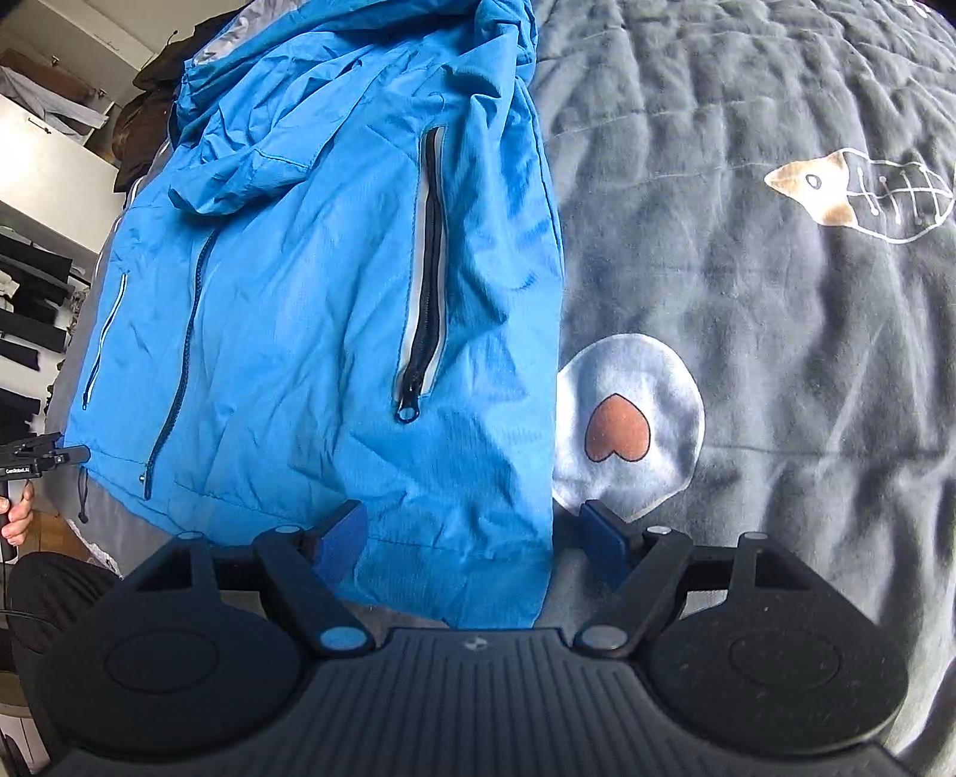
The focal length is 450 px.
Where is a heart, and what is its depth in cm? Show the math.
Position in the image: (628, 425)
Opposite edges: (617, 394), (617, 455)
Apparent span = 455 - 394 = 61 px
Physical span: about 2.2 cm
Distance = focal length * physical span / apparent span = 450 * 2.2 / 61 = 16.2 cm
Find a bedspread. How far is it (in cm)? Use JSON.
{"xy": [777, 310], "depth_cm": 13.8}
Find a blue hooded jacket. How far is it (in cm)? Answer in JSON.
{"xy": [311, 287], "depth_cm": 21.4}
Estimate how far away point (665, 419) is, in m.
0.147
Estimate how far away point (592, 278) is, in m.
0.173
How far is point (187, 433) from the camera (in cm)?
25.3
